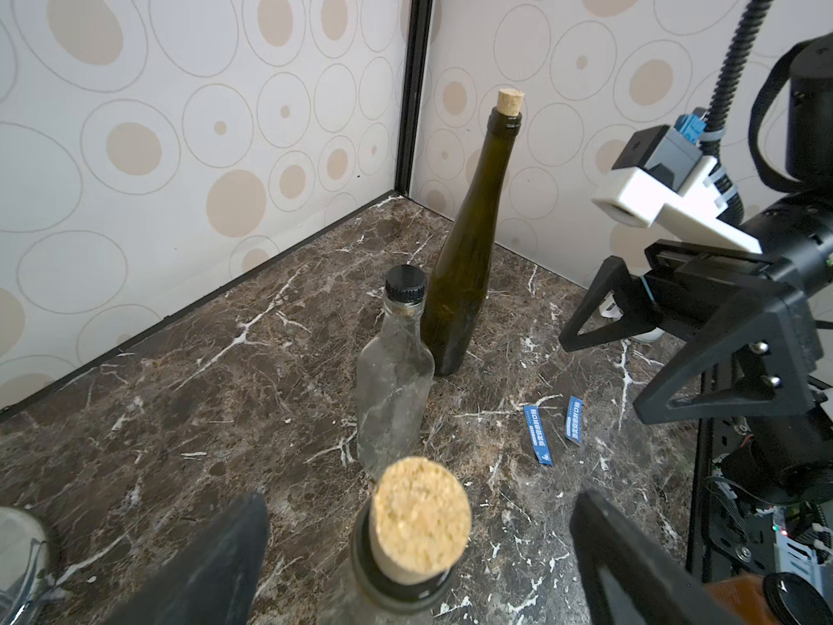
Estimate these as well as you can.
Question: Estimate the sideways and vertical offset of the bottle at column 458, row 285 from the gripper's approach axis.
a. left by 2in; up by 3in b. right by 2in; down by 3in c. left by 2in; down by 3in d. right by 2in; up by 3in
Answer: b.

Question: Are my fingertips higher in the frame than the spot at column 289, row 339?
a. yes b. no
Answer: b.

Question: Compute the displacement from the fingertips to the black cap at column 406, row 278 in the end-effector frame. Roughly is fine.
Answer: left by 0in; up by 0in; forward by 6in

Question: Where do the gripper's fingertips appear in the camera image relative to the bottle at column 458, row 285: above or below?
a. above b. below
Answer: b.

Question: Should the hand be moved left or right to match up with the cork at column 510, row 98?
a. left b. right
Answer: b.

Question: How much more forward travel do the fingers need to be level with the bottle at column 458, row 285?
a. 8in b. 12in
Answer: b.

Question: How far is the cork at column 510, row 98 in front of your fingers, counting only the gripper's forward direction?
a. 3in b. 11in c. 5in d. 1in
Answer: b.

